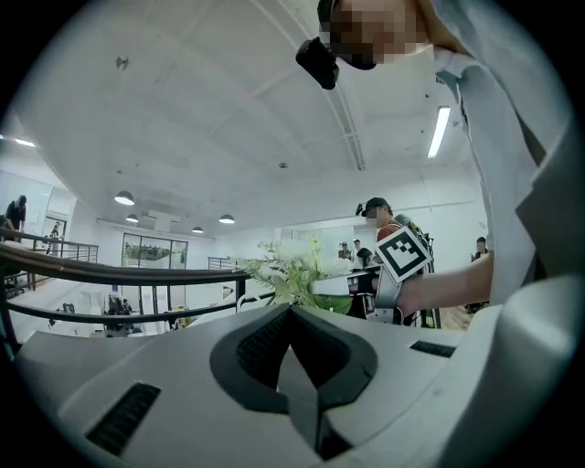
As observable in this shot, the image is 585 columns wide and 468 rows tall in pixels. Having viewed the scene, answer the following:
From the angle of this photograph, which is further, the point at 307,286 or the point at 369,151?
the point at 369,151

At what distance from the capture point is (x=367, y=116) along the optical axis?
183.9 centimetres

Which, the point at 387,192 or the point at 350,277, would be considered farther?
the point at 387,192

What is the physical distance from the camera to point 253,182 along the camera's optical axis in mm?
4202

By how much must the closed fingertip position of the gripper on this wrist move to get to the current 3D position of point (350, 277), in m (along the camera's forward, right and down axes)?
(0.090, 0.082, 0.014)

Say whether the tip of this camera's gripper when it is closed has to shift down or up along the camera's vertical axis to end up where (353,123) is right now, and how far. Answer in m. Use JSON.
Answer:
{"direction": "up", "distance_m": 1.974}

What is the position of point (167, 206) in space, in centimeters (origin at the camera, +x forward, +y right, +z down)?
(451.0, -520.2, -118.4)

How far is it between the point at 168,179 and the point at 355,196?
18.586 feet

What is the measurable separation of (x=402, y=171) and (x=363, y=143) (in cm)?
138.2

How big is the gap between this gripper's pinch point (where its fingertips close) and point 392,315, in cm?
15.6

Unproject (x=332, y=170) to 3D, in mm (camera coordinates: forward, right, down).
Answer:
(3657, 1125, -1838)

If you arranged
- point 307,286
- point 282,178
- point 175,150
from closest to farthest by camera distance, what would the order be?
point 307,286 → point 175,150 → point 282,178

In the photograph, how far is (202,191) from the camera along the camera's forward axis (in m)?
4.26

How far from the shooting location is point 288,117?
2098 millimetres

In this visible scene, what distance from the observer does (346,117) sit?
70.52 inches

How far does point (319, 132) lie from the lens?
94.96 inches

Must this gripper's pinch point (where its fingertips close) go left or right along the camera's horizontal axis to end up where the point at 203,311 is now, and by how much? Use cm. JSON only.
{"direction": "left", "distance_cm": 52.1}

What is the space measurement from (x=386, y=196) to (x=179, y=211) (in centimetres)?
748.1

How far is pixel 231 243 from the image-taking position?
5514mm

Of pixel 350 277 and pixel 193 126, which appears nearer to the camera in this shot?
pixel 350 277

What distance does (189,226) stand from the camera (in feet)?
17.66

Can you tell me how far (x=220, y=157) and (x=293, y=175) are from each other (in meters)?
2.10

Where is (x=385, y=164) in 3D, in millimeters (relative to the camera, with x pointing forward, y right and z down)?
(2953, 2386, -1802)

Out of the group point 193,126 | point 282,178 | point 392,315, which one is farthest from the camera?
point 282,178

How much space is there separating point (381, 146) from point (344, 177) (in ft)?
4.07

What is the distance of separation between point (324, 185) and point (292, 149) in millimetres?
1365

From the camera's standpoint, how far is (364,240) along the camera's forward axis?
4444 millimetres
